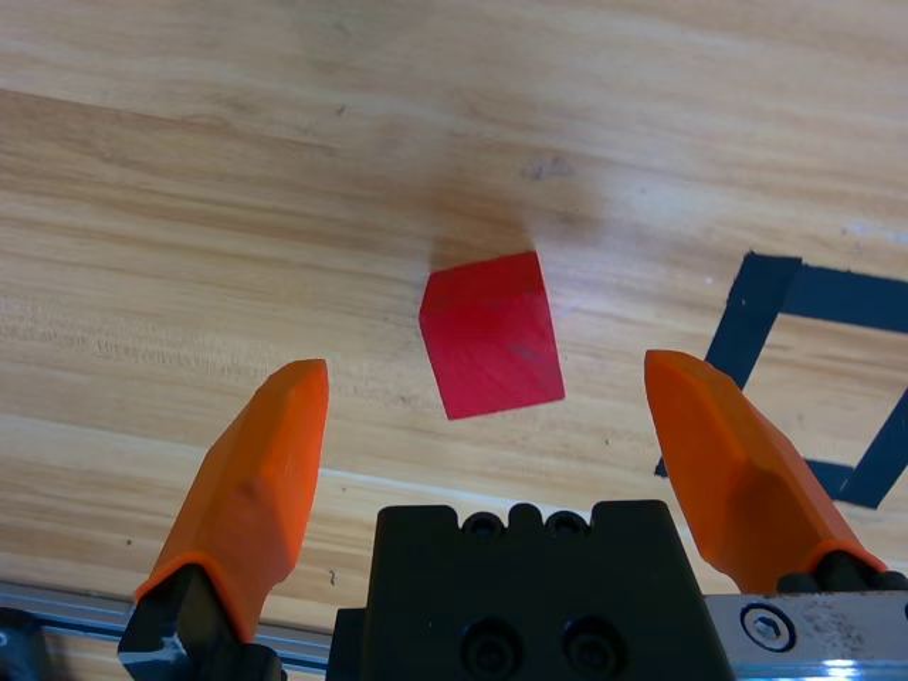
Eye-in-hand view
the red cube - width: 3.9 centimeters
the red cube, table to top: 4.2 centimeters
